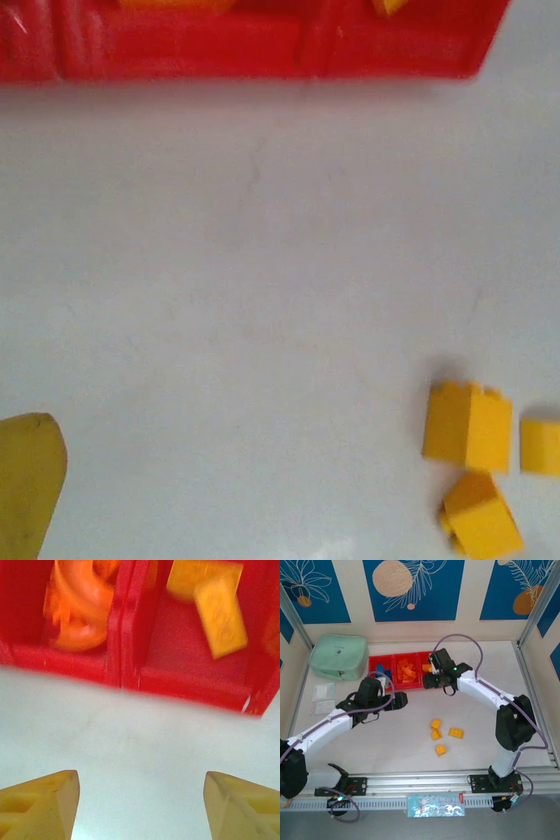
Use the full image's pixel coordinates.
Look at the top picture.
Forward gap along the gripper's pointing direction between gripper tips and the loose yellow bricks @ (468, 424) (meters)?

Around 0.13 m forward.

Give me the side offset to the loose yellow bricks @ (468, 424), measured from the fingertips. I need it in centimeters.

8 cm right, approximately.

